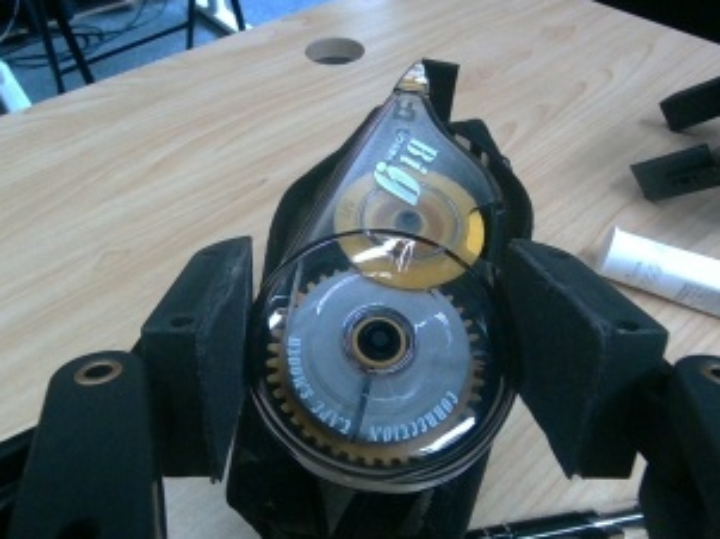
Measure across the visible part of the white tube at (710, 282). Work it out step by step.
Actual span ≈ 2.3 cm
Edges: (703, 308), (718, 260)
Span in pixels = √((718 - 703)² + (308 - 260)²) = 50 px
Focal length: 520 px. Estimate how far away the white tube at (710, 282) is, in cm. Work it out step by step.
Depth = focal length × actual span / span in pixels = 520 × 2.3 / 50 = 23.9 cm
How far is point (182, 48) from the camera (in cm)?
162.6
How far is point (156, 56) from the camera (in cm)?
161.0
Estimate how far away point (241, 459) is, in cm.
13.8
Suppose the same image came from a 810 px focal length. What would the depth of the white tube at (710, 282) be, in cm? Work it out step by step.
Depth = focal length × actual span / span in pixels = 810 × 2.3 / 50 = 37.3 cm
